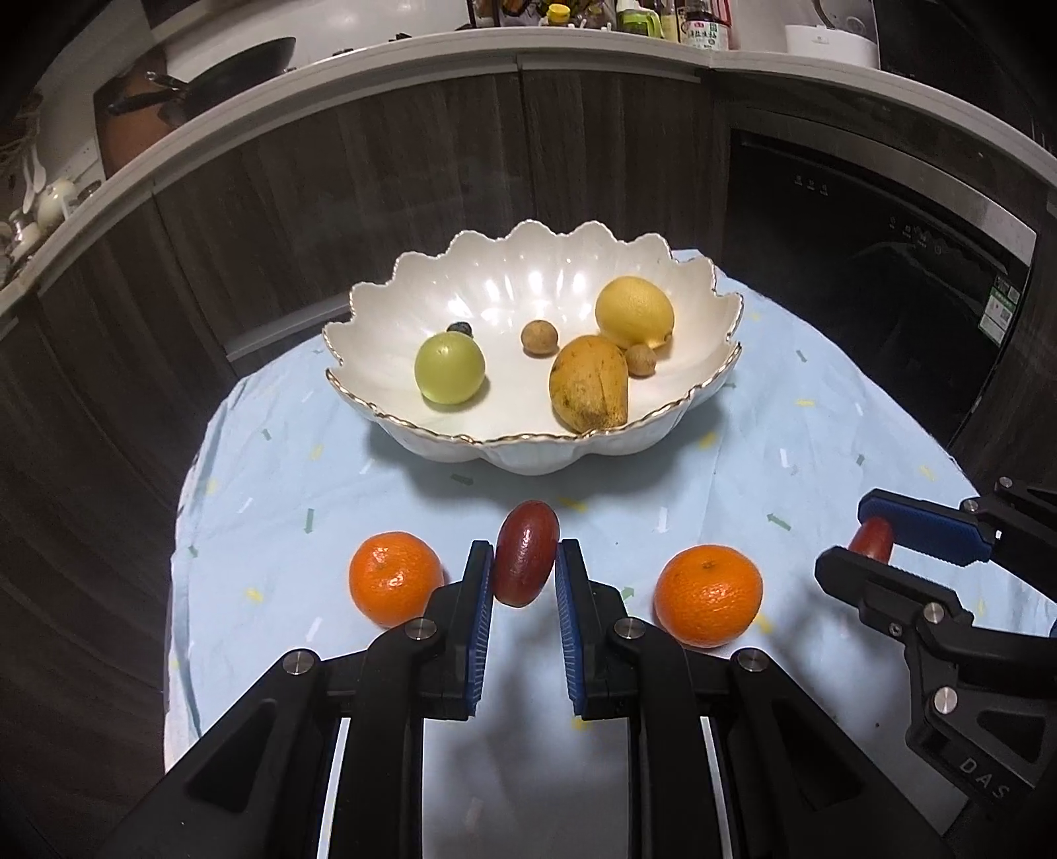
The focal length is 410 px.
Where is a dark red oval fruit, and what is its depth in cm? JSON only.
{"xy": [526, 552], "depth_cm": 11.5}
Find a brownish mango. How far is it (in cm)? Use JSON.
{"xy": [588, 384], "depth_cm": 22.9}
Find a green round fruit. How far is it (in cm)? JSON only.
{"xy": [448, 367], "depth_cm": 24.8}
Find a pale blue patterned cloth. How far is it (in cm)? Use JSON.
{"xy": [826, 430], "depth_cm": 22.5}
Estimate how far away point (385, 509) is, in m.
0.224
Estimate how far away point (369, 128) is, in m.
0.411
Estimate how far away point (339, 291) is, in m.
0.578
